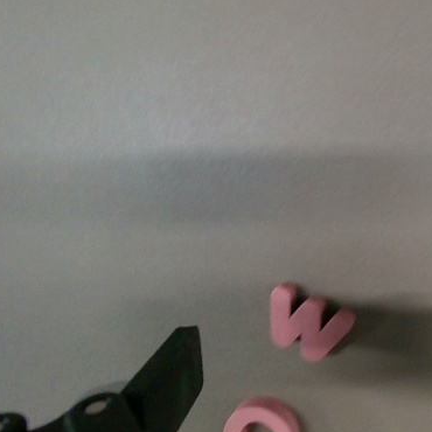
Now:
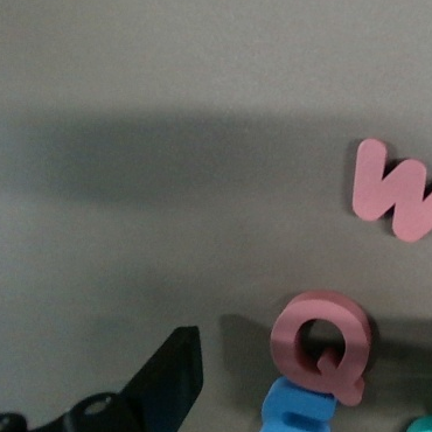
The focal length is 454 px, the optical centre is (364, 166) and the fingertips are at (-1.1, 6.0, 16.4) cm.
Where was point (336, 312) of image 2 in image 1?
[268, 416]
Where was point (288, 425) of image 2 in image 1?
out of view
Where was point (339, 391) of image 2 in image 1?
out of view
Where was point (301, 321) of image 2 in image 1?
[244, 424]
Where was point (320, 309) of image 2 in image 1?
[257, 415]
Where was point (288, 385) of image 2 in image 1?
out of view
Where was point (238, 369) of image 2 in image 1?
out of view
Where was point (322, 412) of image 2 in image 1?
out of view
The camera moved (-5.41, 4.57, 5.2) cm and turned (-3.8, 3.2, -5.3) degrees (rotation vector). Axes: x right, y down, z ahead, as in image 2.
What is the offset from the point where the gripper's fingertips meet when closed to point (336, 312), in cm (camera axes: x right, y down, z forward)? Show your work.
In image 1: (268, 416)
Lens distortion: small
Without the rotation = (268, 416) rotated by (3.8, -3.2, 5.3) degrees = (224, 371)
Parallax in x = 224 - 336 = -112 px
Pixels from centre = 224 - 364 = -140 px
Depth = (focal length * move right - pixels from centre * move ahead) / parallax = (454 * (-5.41) - (-140) * 5.2) / (-112) = (-2456.14 - (-728)) / (-112) = -1728.14 / (-112) = 15.4 cm
Right of the camera = (x - centre x) * depth / focal length = (336 - 364) * 15.4 / 454 = -0.9 cm
Down from the camera = (y - centre y) * depth / focal length = (312 - 166) * 15.4 / 454 = 5.0 cm
Offset = (right, down, depth) - fingertips = (-0.9, 5.0, 15.4) - (-1.1, 6.0, 16.4) = (0.2, -1.0, -1.0) cm
Would the fingertips close on that exact spot? maybe
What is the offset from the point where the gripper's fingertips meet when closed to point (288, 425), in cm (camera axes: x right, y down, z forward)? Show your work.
In image 1: out of view, so can't triangulate
Depth ~ 15.2 cm
Right of the camera = (x - centre x) * depth / focal length = (288 - 364) * 15.2 / 454 = -2.5 cm
Down from the camera = (y - centre y) * depth / focal length = (425 - 166) * 15.2 / 454 = 8.7 cm
Offset = (right, down, depth) - fingertips = (-2.5, 8.7, 15.2) - (-1.1, 6.0, 16.4) = (-1.4, 2.7, -1.2) cm
Would the fingertips close on that exact spot? no
